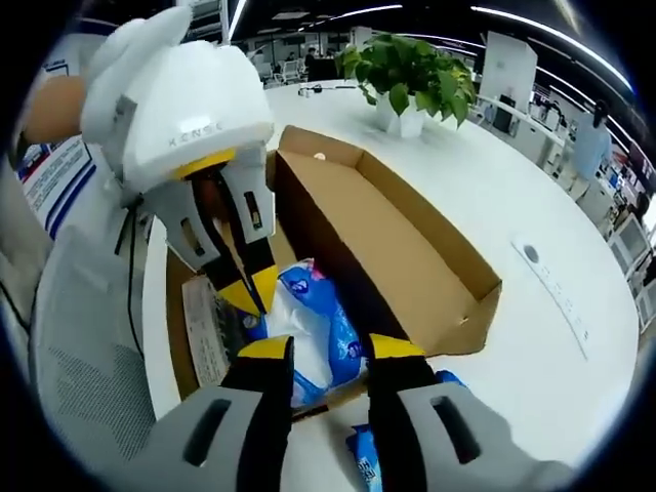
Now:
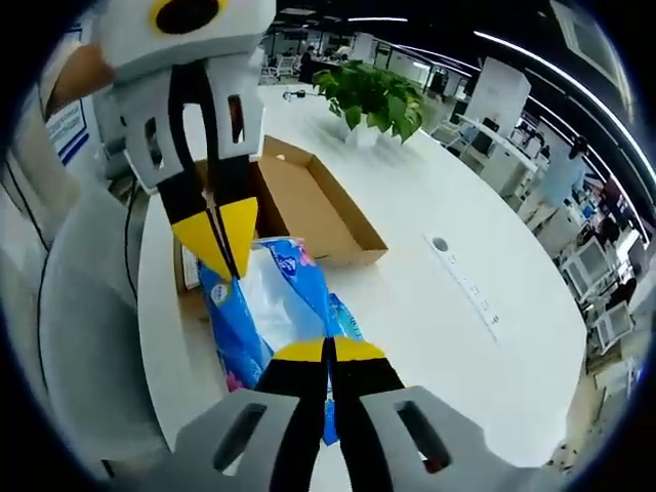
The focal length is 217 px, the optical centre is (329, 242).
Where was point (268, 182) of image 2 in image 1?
[315, 197]
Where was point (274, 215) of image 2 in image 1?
[338, 256]
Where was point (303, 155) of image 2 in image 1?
[349, 150]
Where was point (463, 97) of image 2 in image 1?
[474, 77]
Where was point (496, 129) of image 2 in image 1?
[513, 105]
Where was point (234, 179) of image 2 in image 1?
moved
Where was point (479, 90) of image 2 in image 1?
[488, 67]
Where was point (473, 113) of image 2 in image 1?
[487, 91]
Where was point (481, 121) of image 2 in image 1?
[498, 98]
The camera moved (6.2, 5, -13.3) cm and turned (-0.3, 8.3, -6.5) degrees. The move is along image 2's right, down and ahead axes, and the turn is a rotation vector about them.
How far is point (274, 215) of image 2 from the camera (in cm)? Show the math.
Same point in image 1: (338, 256)
Lens distortion: small
With the camera's turn undone = (338, 256) rotated by (0.3, -8.3, 6.5) degrees = (305, 254)
Disparity in y = 254 - 215 = 39 px
Pixels from centre = 254 - 242 = 12 px
Depth = (focal length * move down - pixels from centre * move ahead) / disparity = (217 * 5 - 12 * (-13.3)) / 39 = (1085 - (-159.6)) / 39 = 1244.6 / 39 = 31.9 cm
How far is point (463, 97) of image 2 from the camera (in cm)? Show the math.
Same point in image 1: (474, 77)
Lens distortion: too large to triangulate
Depth by eye ≈ 377.2 cm
